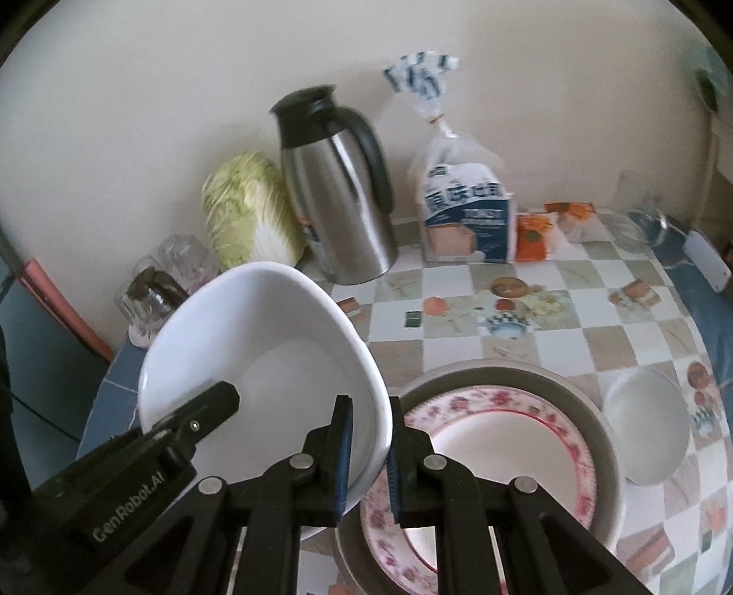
Am I right that the surface at 531,128 is closer to the camera than the surface at 302,407, or not? (Y/N)
N.
Which of these two is further from the camera: the surface at 401,579, the surface at 576,453?
The surface at 576,453.
The surface at 197,278 is it farther from camera than the surface at 344,132? (Y/N)
Y.
Kindly provide the distance between the surface at 531,128 and the surface at 576,453.
45.4 centimetres.
Say the depth of the surface at 340,277.
43.3 centimetres.
